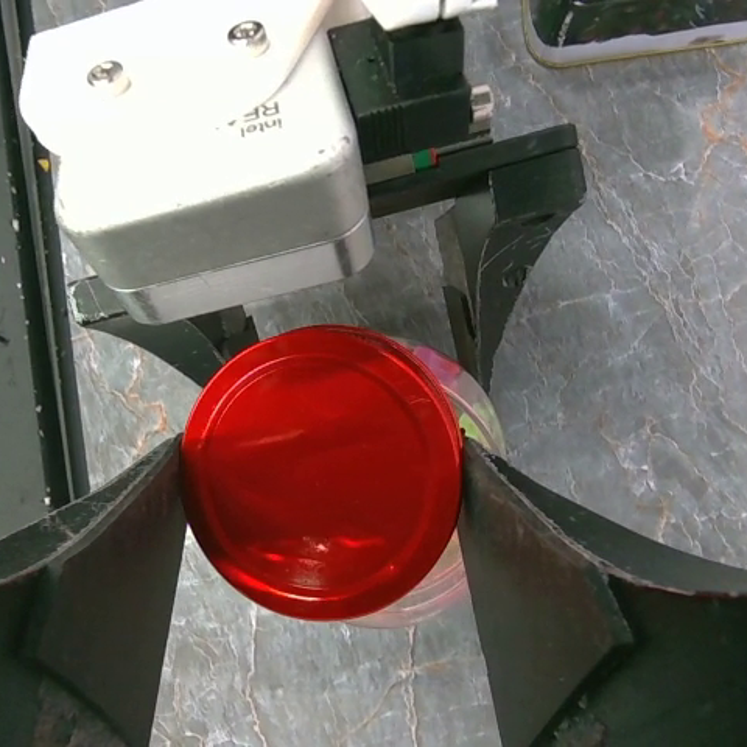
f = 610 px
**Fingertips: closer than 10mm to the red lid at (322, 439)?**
nope

